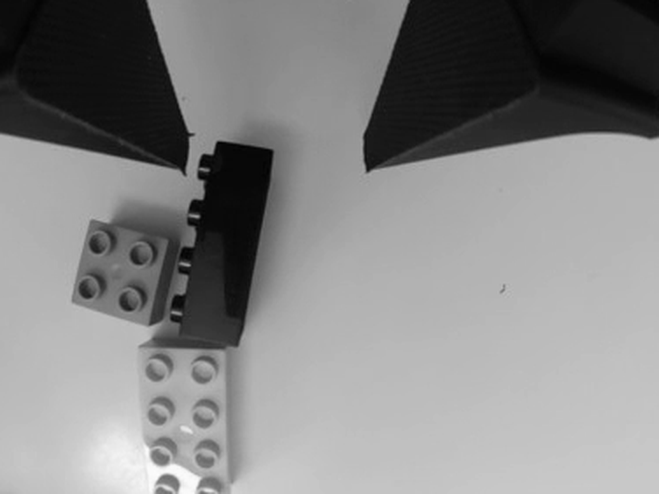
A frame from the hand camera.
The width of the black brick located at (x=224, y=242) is 2 cm.
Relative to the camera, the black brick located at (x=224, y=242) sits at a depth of 12 cm.
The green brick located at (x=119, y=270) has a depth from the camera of 13 cm.
